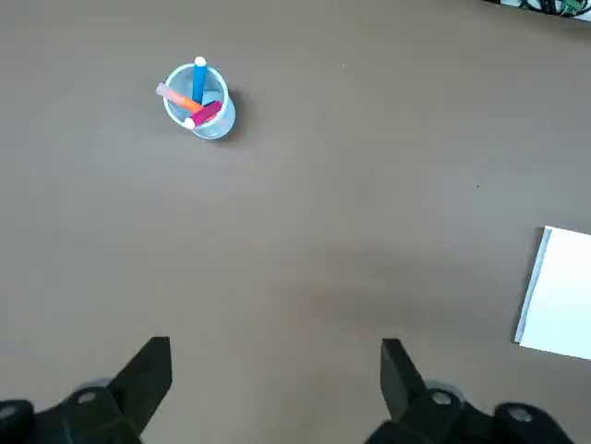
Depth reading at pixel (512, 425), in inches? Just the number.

3.4

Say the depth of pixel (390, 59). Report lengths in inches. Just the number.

23.3

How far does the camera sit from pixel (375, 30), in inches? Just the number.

23.2

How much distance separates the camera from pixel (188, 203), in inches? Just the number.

24.1

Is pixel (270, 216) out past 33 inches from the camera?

Nope

